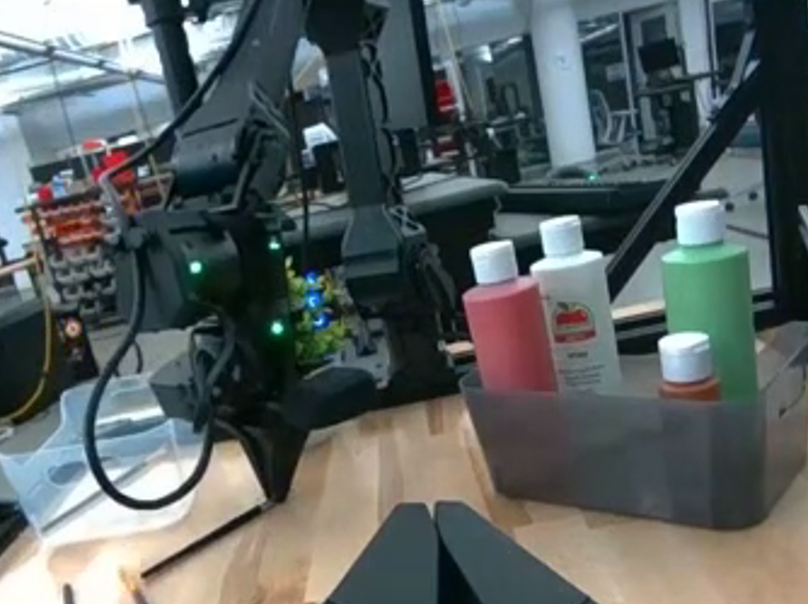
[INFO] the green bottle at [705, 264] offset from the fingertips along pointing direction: 0.36 m
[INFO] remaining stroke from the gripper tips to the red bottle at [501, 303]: 0.39 m
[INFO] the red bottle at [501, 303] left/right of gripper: right
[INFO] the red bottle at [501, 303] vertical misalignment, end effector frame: down 0.06 m
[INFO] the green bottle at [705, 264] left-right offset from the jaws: right 0.19 m
